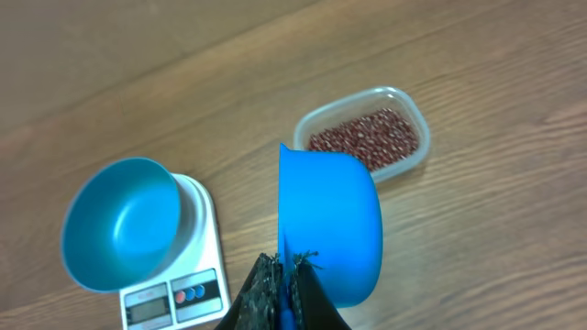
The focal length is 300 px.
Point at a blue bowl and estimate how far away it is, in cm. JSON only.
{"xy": [121, 225], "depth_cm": 43.4}
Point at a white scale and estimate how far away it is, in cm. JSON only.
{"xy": [180, 299], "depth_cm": 39.9}
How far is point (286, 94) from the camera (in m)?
0.509
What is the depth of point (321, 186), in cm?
10.2
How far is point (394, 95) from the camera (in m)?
0.386
